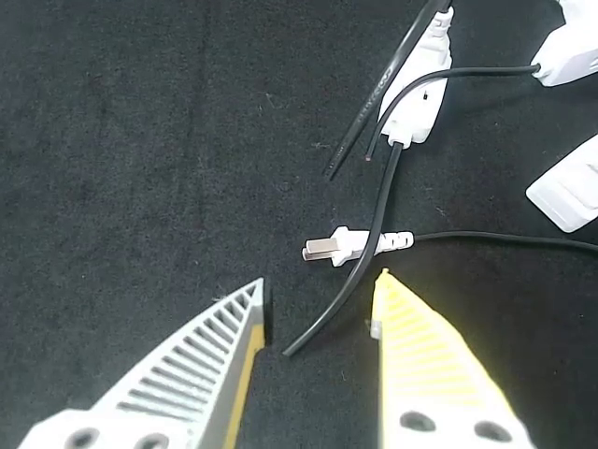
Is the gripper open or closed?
The gripper is open, with a gap between its two fingers.
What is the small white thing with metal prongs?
An electrical plug
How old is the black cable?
I can't tell the cable's age from the photo.
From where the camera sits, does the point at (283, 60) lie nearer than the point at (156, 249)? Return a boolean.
false
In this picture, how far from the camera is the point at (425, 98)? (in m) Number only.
0.221
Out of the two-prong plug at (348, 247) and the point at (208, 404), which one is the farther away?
two-prong plug at (348, 247)
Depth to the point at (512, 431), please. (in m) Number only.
0.072
